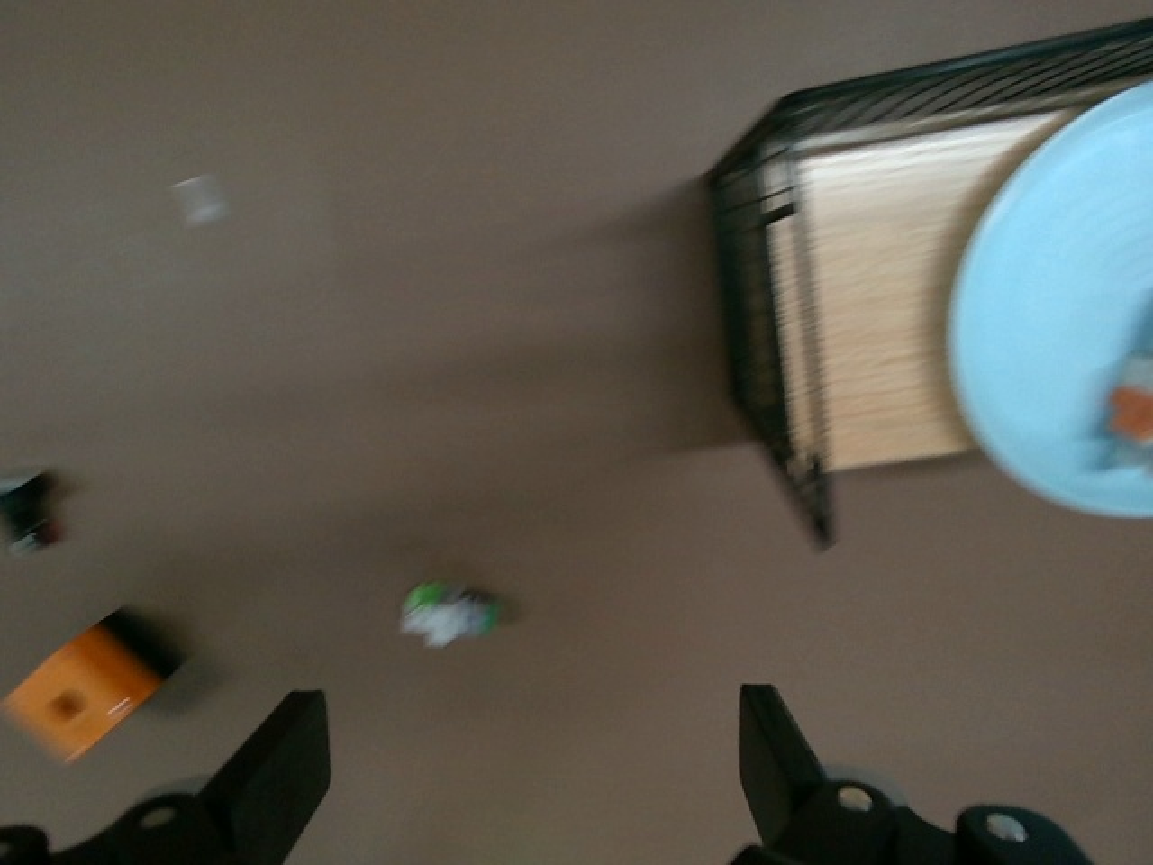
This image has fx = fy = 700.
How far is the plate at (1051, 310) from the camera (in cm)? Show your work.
Physical size ≈ 15.7 cm
Edge pixels: (1051, 139), (1051, 500)
Apparent size = 500 - 139 = 361 px
Depth = focal length * physical size / apparent size = 700 * 15.7 / 361 = 30.4 cm
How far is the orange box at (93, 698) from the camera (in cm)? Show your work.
Physical size ≈ 7.2 cm
Edge pixels: (54, 652), (116, 725)
Apparent size = sqrt((116 - 54)^2 + (725 - 652)^2) = 96 px
Depth = focal length * physical size / apparent size = 700 * 7.2 / 96 = 52.5 cm
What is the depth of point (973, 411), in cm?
30.8
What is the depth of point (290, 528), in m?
0.553
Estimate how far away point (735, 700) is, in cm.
56.5
